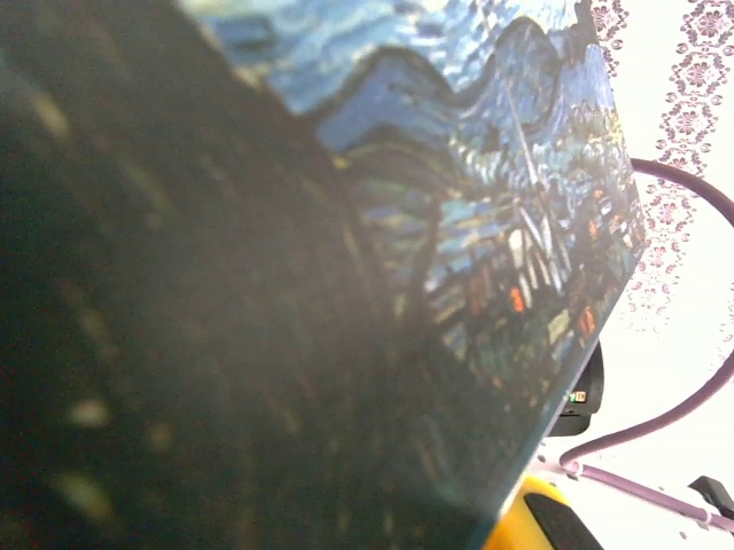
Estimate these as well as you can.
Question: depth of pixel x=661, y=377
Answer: Roughly 65.1 centimeters.

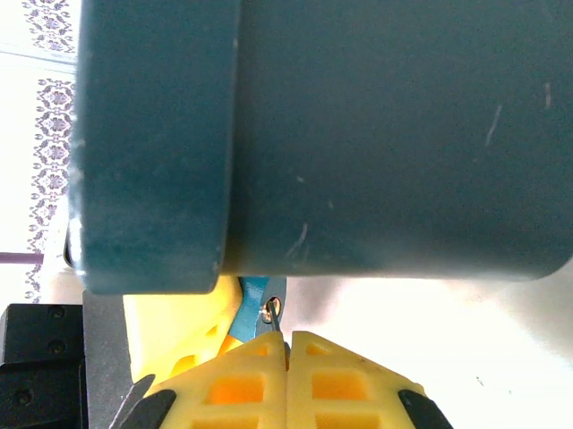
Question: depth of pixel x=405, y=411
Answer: Roughly 5.7 centimeters.

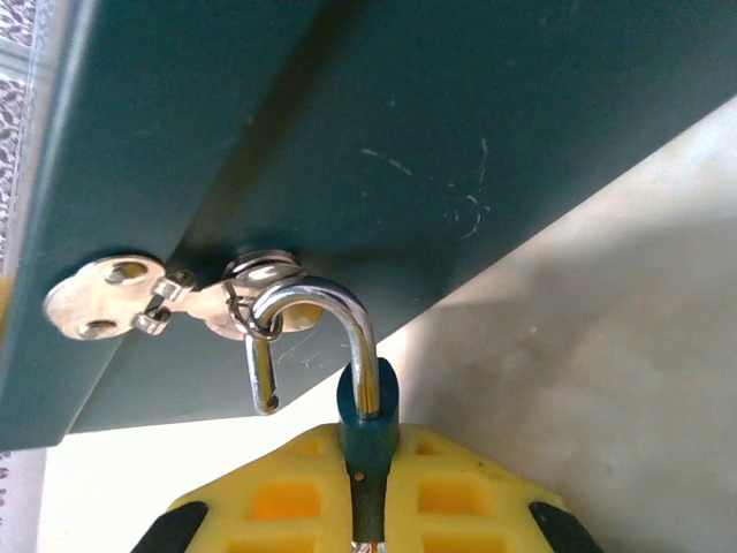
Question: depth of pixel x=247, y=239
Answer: Roughly 6.5 centimeters.

